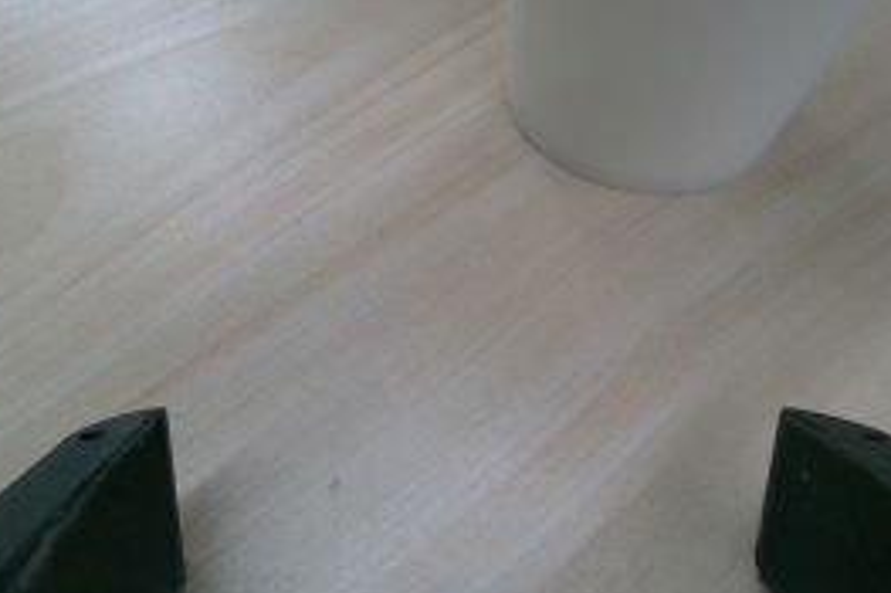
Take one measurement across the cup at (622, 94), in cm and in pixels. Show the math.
Real size ≈ 5.1 cm
Edge pixels: (509, 94), (804, 94)
Size in the image = 804 − 509 = 295 px
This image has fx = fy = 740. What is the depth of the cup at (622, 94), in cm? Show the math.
Distance from the camera = focal length × real size / size in the image = 740 × 5.1 / 295 = 12.8 cm
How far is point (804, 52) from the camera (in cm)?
11.1
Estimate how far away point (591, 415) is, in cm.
11.4
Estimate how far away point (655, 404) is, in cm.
11.5
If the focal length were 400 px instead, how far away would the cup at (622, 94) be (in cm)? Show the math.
Distance from the camera = focal length × real size / size in the image = 400 × 5.1 / 295 = 6.9 cm
